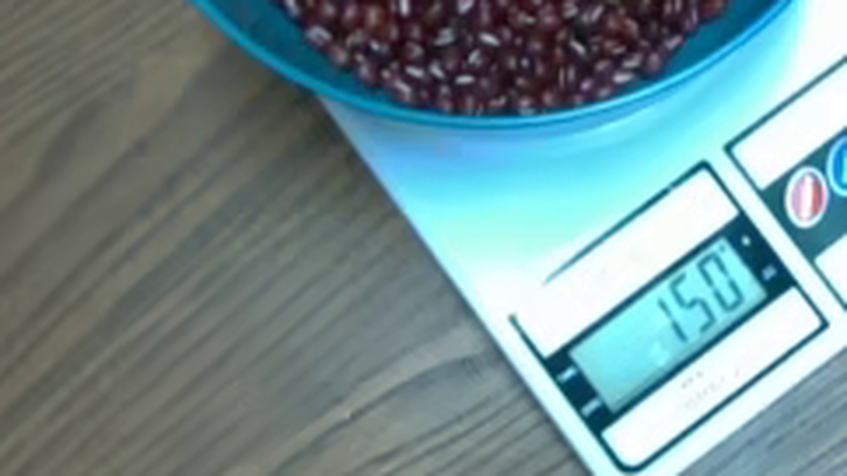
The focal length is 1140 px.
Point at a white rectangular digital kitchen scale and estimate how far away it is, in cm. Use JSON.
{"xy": [680, 246], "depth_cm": 30.5}
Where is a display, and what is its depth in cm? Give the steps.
Location: (680, 316)
Opposite edges: (588, 382), (747, 267)
Apparent size = √((747 - 588)² + (382 - 267)²) = 196 px
Actual size ≈ 5.2 cm
Distance from the camera = focal length × actual size / apparent size = 1140 × 5.2 / 196 = 30.2 cm
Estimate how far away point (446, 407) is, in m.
0.318
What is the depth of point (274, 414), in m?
0.319
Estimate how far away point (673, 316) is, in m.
0.303
